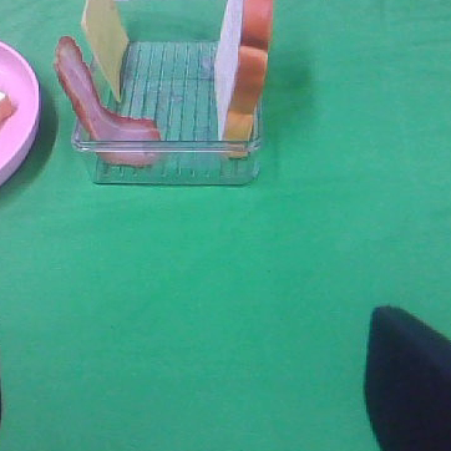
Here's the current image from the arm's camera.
Q: Are the gripper and the bacon strip aligned to within 2 cm? Yes or no?
A: No.
Q: What's the along-axis gap between the gripper tips and the bacon strip? A rough figure will do.
A: 36 cm.
